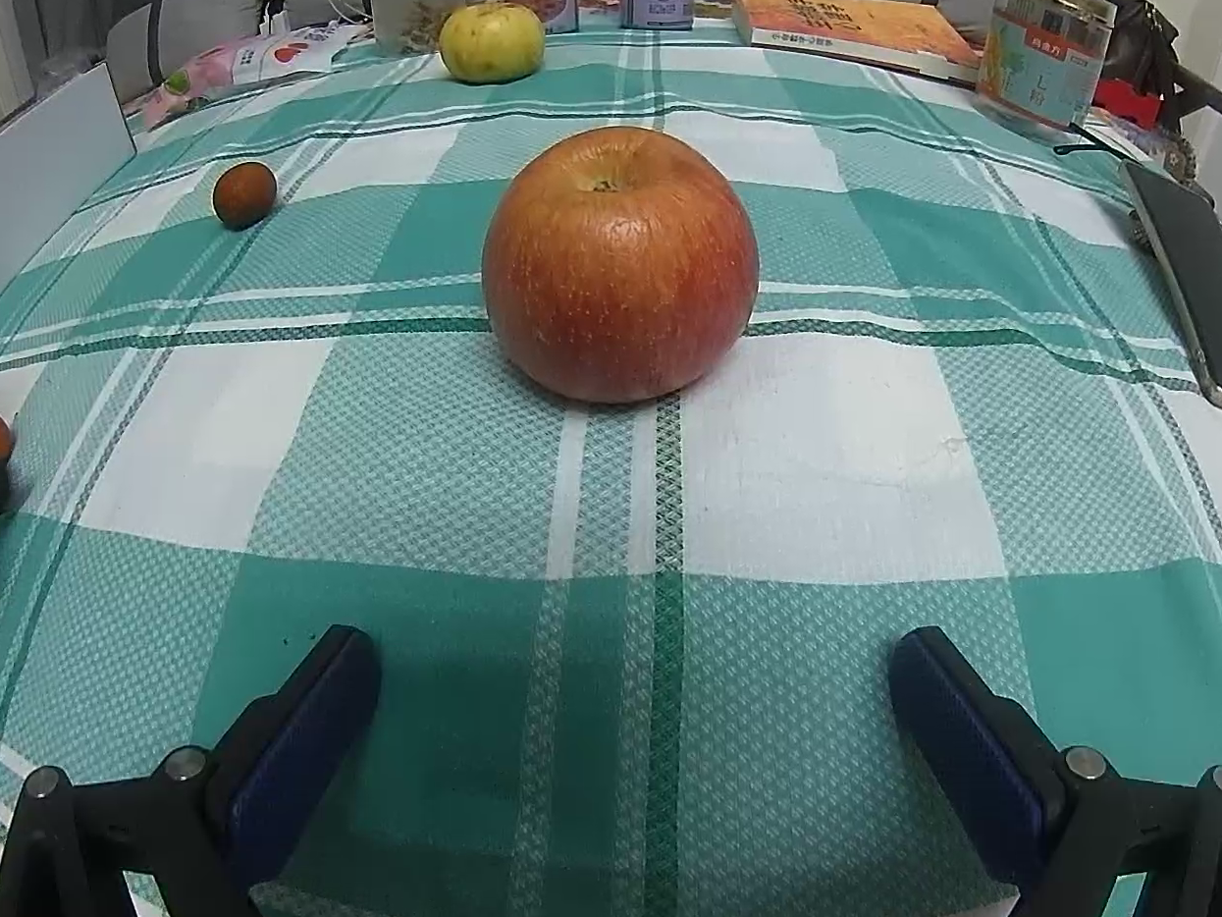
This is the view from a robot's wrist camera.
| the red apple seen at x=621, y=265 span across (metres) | 0.064 |
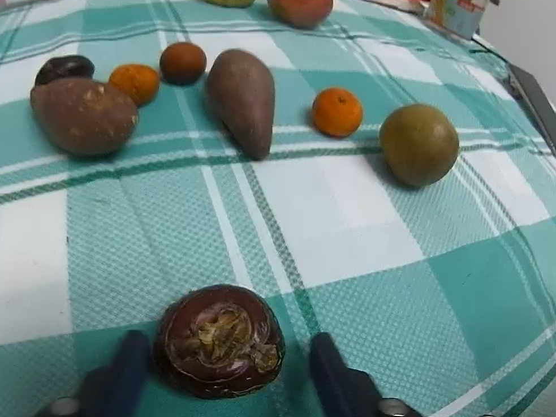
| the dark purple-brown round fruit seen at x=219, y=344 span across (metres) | 0.043 |
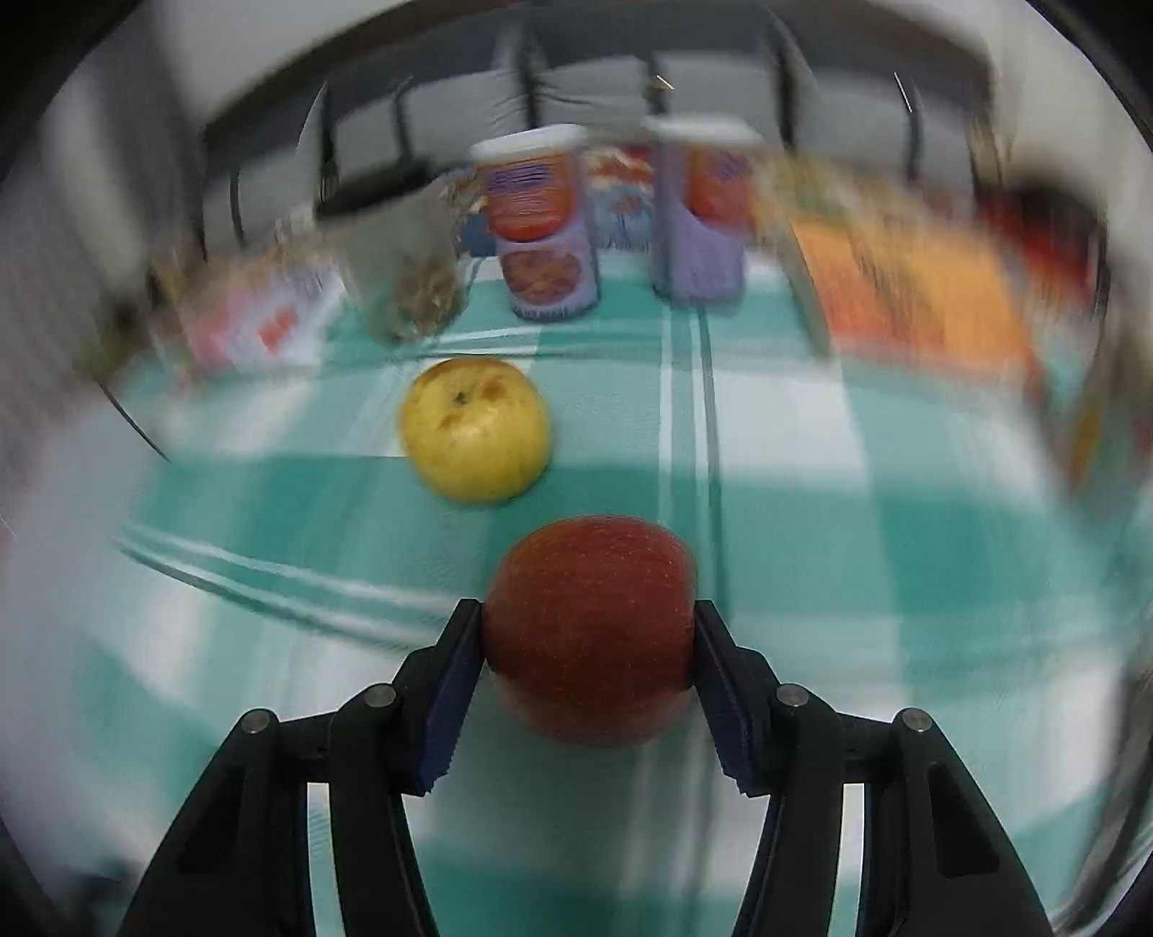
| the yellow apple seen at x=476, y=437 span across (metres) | 0.061 |
